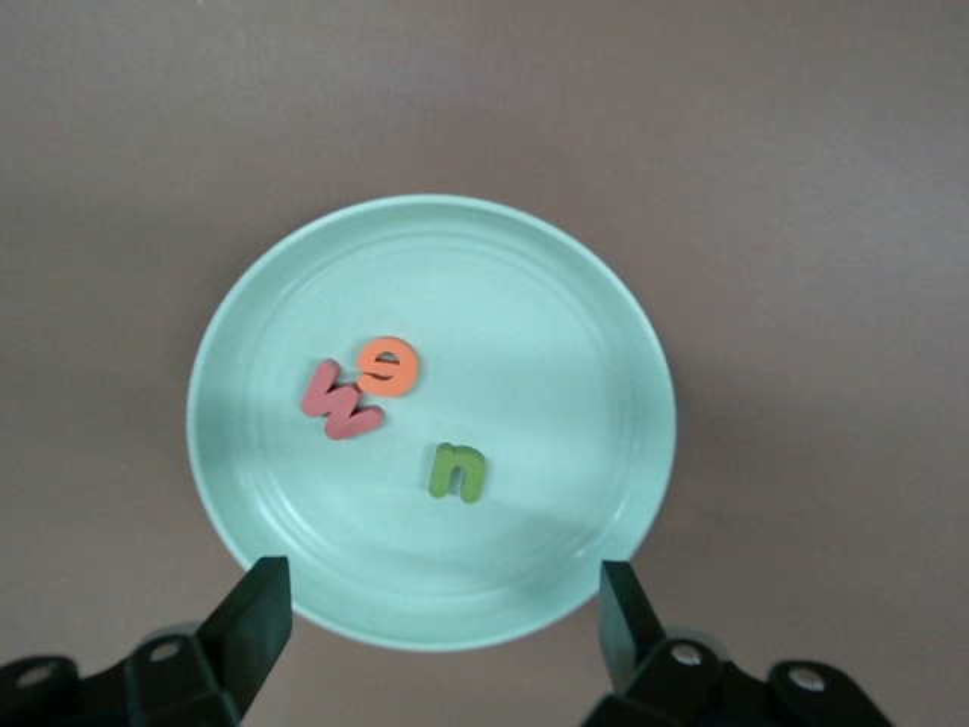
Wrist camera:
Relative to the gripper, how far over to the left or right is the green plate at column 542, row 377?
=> right by 35 mm
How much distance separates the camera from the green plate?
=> 253 mm
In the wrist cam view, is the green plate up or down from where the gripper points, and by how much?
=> up by 44 mm
